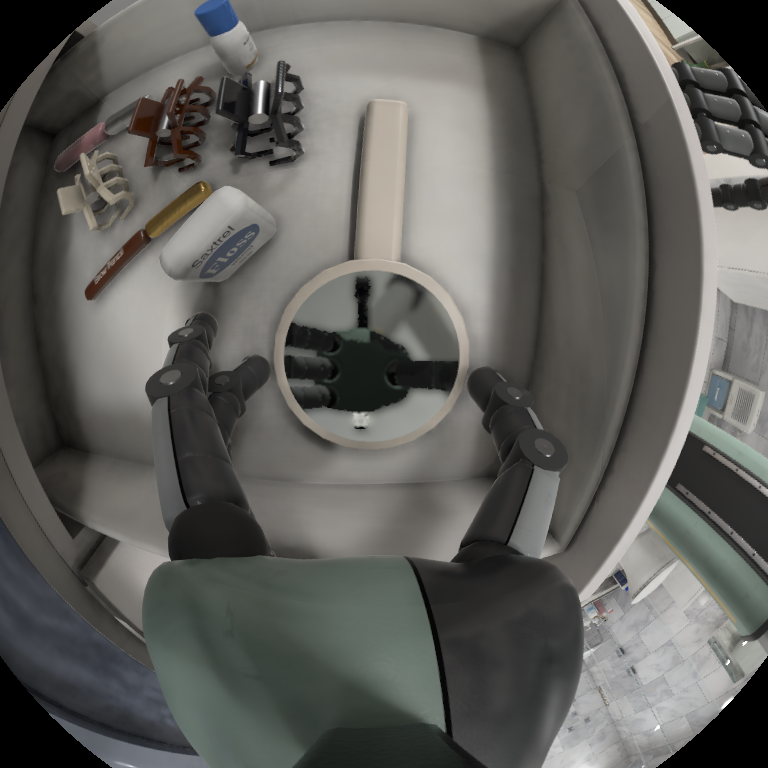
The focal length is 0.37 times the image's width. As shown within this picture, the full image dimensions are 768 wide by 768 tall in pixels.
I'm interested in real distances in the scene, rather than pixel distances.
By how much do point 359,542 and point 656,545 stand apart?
8.697ft

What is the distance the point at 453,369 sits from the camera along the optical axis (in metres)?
0.141

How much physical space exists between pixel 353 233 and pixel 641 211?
0.439ft

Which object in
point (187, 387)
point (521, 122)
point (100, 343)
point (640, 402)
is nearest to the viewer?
point (187, 387)

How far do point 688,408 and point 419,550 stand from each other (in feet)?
0.448

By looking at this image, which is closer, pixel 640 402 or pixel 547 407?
pixel 640 402

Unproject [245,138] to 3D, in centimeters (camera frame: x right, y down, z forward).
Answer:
(-6.5, -11.4, 8.5)

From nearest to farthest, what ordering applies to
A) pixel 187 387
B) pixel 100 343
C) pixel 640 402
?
pixel 187 387
pixel 640 402
pixel 100 343

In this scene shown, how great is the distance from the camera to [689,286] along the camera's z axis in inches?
2.13

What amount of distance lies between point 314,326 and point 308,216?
0.058 metres

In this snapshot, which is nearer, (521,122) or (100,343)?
(521,122)

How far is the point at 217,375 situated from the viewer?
4.24 inches

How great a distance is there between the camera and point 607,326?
0.094 m

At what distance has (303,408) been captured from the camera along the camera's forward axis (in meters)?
0.142

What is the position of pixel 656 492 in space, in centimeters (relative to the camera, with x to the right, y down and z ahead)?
(11.8, 4.7, 7.5)

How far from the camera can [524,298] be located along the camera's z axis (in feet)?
0.473

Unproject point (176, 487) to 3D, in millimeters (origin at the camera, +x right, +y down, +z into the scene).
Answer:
(-37, 19, 39)

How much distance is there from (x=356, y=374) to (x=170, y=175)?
170 millimetres

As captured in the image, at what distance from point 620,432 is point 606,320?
5.0 centimetres

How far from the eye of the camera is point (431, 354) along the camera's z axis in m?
0.138

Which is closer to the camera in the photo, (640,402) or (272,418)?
(640,402)

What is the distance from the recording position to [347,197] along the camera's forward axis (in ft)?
0.398

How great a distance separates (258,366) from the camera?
0.121 m
